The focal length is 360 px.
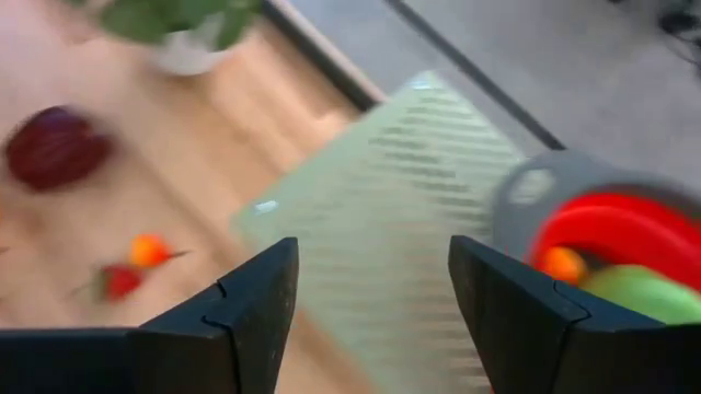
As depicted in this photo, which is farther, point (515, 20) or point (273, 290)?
point (515, 20)

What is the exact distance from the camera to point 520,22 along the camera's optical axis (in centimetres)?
189.1

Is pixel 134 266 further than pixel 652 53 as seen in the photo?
No

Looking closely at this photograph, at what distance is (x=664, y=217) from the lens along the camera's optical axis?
230 mm

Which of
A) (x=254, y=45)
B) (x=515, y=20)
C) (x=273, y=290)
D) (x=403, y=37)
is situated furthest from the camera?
(x=515, y=20)

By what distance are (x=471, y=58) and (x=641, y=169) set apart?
3.137 feet

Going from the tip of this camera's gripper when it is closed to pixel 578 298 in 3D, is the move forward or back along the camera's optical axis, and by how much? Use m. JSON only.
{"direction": "back", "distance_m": 0.043}

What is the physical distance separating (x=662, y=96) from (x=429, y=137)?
2.301 metres

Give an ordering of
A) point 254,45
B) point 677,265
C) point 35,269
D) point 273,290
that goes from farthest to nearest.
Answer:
point 254,45 > point 35,269 > point 677,265 > point 273,290

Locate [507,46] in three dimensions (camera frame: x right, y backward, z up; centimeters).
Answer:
(80.7, -180.7, 75.5)

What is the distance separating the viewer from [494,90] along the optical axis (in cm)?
168.1

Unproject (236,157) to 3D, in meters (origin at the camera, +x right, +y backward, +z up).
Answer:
(-0.126, -0.399, 0.042)

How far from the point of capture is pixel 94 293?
0.325m

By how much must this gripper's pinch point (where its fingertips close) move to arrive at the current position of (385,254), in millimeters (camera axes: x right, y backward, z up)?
(15, -141, -23)

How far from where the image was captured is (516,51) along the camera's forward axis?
1.806 metres

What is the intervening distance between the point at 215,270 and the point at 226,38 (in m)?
0.216

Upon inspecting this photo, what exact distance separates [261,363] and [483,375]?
20.6 centimetres

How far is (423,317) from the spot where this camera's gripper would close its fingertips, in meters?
0.150

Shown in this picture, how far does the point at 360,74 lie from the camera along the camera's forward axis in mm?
465

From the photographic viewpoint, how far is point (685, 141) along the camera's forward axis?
1788mm

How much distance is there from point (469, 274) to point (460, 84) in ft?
5.634

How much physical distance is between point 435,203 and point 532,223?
8.8 centimetres

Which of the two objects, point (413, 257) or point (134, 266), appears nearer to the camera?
point (413, 257)

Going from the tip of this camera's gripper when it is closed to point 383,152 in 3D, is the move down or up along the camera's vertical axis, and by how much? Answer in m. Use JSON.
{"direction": "up", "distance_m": 0.051}

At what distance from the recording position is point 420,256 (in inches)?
10.00

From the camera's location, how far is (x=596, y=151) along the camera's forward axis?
1.663 metres

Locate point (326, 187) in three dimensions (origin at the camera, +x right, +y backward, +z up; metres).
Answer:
(-0.016, -0.260, 0.005)
